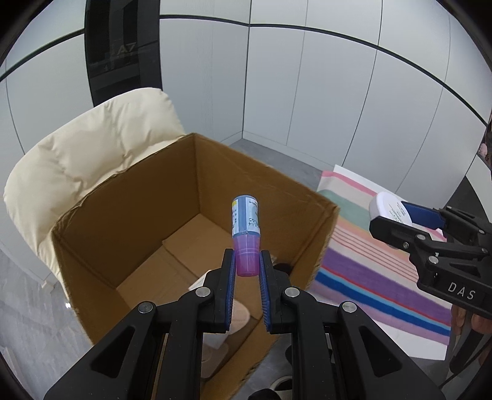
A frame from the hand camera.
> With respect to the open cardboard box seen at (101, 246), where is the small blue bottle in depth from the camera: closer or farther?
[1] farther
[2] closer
[2] closer
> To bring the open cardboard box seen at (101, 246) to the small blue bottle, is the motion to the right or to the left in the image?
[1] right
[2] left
[1] right
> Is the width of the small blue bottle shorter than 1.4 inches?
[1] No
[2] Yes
[2] Yes
